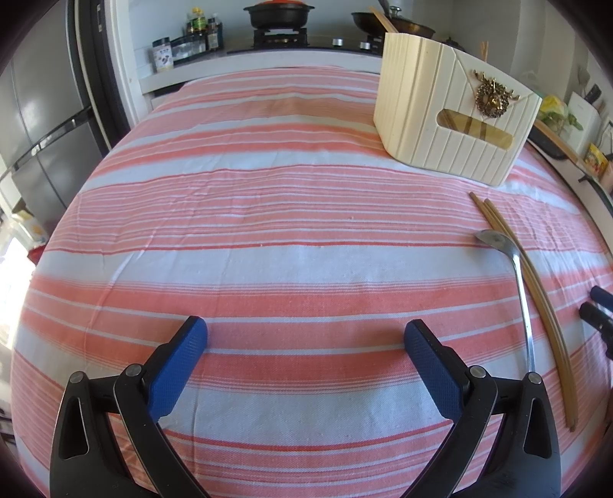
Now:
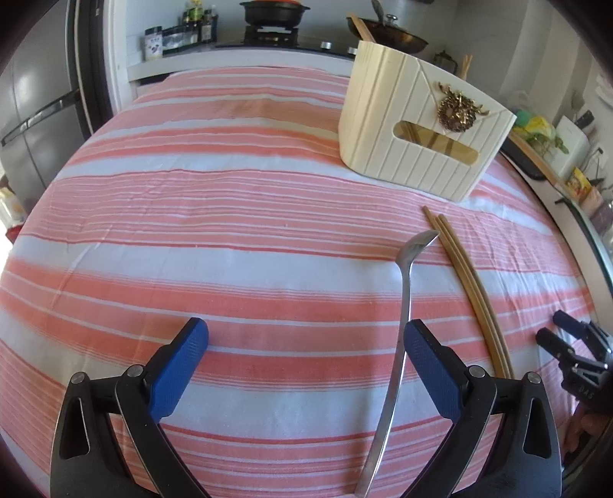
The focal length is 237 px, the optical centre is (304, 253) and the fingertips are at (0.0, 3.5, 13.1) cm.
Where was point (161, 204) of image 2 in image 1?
[211, 205]
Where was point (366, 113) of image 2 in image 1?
[409, 104]
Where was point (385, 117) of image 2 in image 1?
[429, 107]
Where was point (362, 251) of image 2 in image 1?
[430, 239]
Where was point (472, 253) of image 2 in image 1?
[518, 235]
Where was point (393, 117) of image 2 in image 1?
[436, 107]
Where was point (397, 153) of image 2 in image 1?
[441, 142]
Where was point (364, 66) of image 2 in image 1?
[401, 57]
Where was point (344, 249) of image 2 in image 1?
[413, 238]
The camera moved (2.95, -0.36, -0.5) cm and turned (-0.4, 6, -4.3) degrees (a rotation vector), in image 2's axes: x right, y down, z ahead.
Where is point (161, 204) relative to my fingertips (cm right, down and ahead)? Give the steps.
Match in image 1: (211, 205)
Lens distortion: too large to triangulate
Estimated depth ≈ 15.5 cm
Right of the camera ≈ -10.9 cm
Down from the camera ≈ -3.8 cm
Offset = (right, down, depth) − fingertips = (-10.9, -3.8, 15.5) − (0.0, 3.5, 13.1) = (-10.9, -7.3, 2.4) cm
Between the fingers? no
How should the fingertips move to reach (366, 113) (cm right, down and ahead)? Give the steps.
Match in image 1: (409, 104)
Lens distortion: too large to triangulate
Estimated depth ≈ 17.0 cm
Right of the camera ≈ 5.2 cm
Down from the camera ≈ -11.8 cm
Offset = (right, down, depth) − fingertips = (5.2, -11.8, 17.0) − (0.0, 3.5, 13.1) = (5.2, -15.3, 3.9) cm
Between the fingers? no
